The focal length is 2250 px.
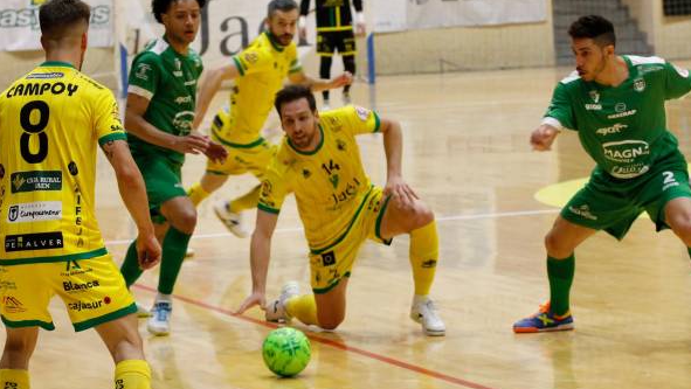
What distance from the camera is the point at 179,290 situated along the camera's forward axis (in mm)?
14473

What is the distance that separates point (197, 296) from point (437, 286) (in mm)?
1529

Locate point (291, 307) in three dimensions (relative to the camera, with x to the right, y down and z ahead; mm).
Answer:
(-300, 633, 12553)

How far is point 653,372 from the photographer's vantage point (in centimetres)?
1019

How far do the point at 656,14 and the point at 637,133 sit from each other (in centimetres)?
3699

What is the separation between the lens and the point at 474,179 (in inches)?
847

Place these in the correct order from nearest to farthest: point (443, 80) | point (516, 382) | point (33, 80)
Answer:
point (33, 80)
point (516, 382)
point (443, 80)

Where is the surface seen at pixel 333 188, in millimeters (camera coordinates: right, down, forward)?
(-63, -32, 12179)

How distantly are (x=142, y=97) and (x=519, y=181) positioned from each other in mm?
8850

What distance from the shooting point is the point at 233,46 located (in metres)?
40.2

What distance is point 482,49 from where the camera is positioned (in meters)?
47.4

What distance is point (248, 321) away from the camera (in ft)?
42.1

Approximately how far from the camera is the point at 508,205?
1886 cm

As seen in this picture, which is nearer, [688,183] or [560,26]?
[688,183]

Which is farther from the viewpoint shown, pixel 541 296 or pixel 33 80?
pixel 541 296

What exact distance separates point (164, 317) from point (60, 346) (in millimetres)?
676

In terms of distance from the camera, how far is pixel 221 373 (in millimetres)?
10804

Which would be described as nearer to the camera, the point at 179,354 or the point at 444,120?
the point at 179,354

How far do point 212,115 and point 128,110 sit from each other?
21238 mm

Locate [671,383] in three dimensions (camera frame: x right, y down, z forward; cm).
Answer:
(142, 83, 983)

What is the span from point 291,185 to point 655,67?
204cm

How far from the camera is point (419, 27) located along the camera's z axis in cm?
4664

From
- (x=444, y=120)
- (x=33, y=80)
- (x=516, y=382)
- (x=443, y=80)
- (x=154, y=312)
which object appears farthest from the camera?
(x=443, y=80)
